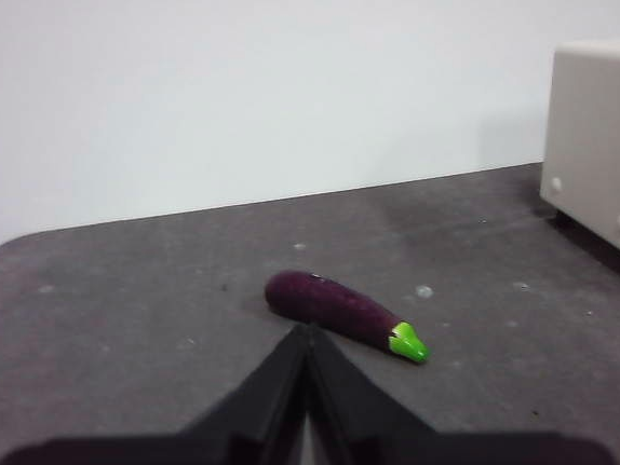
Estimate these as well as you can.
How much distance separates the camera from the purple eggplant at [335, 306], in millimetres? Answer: 418 millimetres
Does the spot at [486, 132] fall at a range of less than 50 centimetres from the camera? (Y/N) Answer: N
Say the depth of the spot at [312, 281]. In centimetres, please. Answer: 44.5 centimetres
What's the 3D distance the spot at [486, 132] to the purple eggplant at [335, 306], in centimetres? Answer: 49.9 centimetres
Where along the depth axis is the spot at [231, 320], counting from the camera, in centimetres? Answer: 46.9 centimetres
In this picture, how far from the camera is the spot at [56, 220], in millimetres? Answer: 738 millimetres
